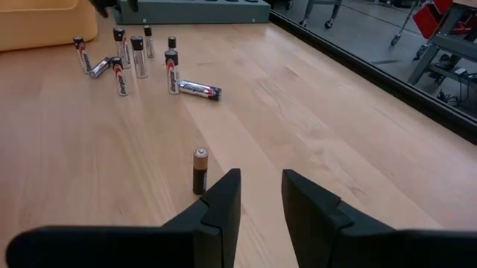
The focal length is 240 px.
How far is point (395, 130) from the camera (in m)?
0.29
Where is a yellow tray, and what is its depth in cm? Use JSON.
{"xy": [40, 22], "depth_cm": 31.0}
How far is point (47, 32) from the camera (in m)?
0.32
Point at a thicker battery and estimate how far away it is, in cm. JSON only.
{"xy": [118, 30], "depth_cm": 29.3}
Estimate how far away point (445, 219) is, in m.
0.20
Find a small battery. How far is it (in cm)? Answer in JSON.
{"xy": [78, 40], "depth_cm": 27.3}
